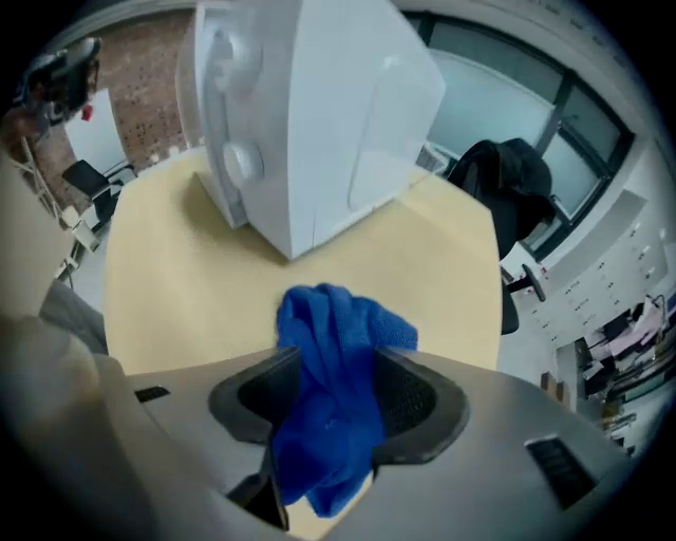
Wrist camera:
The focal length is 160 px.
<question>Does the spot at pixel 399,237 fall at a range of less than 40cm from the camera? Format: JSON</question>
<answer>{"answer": true}</answer>
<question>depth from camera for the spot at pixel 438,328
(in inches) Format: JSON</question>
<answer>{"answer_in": 6.8}</answer>
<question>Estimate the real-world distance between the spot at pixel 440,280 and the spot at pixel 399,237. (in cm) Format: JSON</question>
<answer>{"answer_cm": 9.5}</answer>
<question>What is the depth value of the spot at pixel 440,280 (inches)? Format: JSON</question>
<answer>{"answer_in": 8.4}</answer>
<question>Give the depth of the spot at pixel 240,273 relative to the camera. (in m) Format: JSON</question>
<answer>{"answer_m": 0.209}</answer>
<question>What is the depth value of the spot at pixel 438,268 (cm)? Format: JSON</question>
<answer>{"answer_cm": 22.5}</answer>
